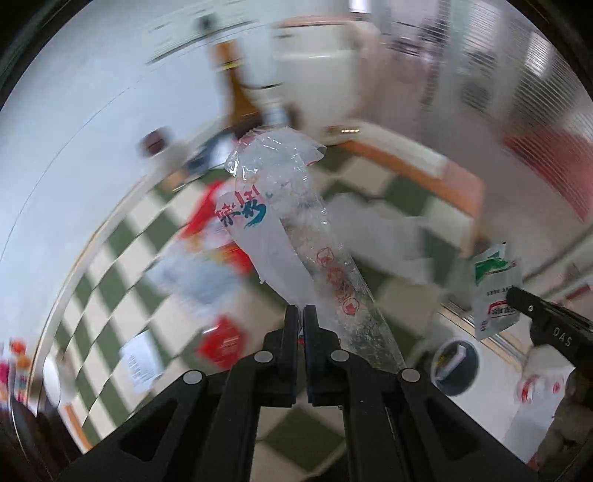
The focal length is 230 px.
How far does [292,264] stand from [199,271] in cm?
25.1

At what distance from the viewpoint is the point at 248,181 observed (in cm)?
13.7

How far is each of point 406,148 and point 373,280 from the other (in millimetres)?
338

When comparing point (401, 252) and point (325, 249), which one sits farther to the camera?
point (401, 252)

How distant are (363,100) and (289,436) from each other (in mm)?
532

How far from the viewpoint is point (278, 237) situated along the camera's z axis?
13.4 centimetres

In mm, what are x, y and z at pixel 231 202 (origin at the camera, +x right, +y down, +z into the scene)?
(-43, -30, 135)

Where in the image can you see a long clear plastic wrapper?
(282,230)

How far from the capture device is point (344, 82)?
11.95 inches

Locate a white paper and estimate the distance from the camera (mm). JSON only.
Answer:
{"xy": [139, 362], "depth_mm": 264}

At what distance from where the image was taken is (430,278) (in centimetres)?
30.0

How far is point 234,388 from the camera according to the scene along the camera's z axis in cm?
5.8

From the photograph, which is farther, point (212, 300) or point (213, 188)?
point (213, 188)

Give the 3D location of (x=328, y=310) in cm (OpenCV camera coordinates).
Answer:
(1.8, 3.6, 13.4)

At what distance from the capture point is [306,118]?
1.228 feet

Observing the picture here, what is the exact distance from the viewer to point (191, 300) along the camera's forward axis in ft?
1.013

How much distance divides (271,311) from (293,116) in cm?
34.7

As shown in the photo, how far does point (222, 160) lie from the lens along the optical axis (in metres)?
0.436
